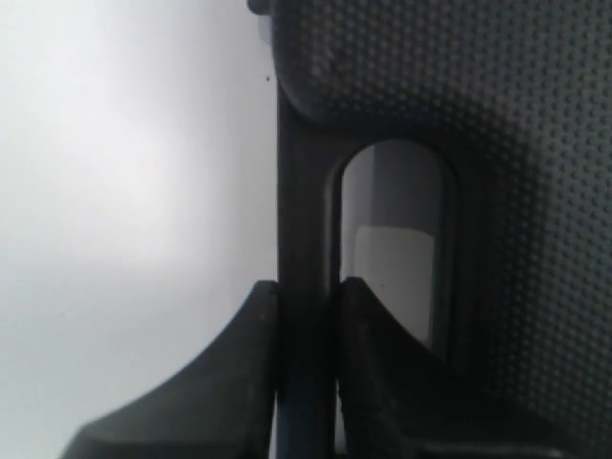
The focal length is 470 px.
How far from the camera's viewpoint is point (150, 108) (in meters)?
0.14

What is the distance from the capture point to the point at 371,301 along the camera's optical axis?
0.330 ft

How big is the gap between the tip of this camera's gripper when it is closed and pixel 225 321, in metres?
0.04

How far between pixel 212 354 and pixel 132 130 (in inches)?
3.35

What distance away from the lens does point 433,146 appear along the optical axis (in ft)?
0.32

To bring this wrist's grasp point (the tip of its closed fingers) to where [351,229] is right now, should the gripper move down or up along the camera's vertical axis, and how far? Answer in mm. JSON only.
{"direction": "up", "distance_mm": 25}

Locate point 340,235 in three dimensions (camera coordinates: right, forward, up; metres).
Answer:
(0.009, 0.112, -0.007)

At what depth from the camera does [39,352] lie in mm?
161

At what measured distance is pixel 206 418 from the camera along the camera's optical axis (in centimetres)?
6.0

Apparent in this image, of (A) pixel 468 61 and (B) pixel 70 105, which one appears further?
(B) pixel 70 105

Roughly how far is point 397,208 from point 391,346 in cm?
6.2

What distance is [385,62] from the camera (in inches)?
3.50

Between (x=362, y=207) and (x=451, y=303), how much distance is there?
0.136 ft

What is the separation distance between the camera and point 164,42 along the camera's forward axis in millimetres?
136

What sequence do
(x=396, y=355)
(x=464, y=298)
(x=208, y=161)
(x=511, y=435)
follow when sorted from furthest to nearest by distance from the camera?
(x=208, y=161)
(x=464, y=298)
(x=396, y=355)
(x=511, y=435)

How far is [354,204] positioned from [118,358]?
9.5 centimetres

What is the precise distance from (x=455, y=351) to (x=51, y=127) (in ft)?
0.43

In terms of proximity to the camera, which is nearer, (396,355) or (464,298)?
(396,355)

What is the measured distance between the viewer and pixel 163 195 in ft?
0.48

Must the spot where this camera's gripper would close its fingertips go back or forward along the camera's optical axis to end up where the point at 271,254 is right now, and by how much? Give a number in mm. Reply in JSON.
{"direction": "forward", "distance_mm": 25}

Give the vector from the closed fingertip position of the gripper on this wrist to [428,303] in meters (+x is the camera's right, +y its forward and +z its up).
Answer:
(0.035, 0.020, 0.004)

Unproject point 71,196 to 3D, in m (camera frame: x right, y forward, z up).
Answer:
(-0.073, 0.149, 0.004)

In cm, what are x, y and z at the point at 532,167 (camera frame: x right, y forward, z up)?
(4.4, 9.1, 0.8)

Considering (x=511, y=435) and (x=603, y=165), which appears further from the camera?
(x=603, y=165)

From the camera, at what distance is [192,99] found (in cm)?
13.9

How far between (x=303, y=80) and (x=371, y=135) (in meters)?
0.02

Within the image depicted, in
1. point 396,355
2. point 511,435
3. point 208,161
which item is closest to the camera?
point 511,435
